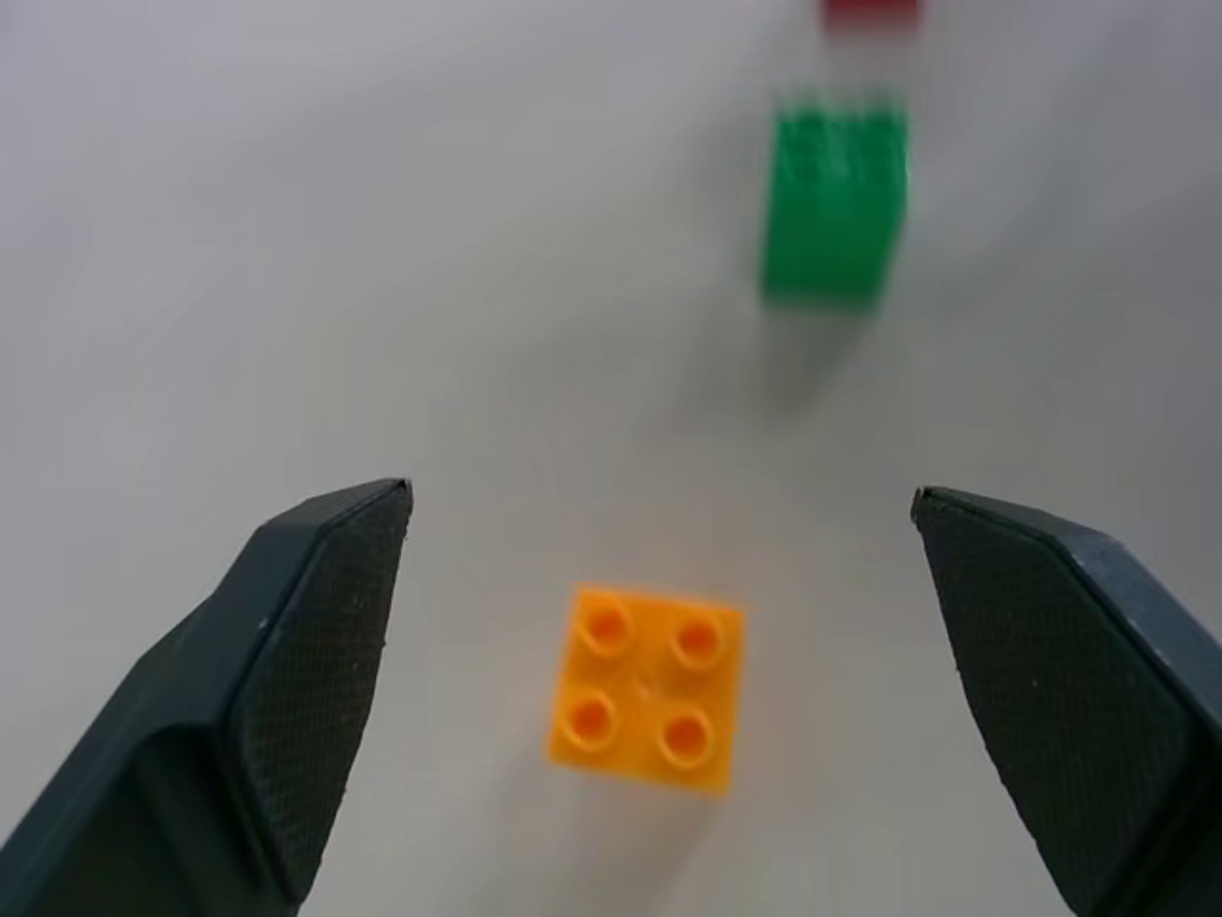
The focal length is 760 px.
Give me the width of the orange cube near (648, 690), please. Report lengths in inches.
1.3 in

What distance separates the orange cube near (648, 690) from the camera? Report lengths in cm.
13.6 cm

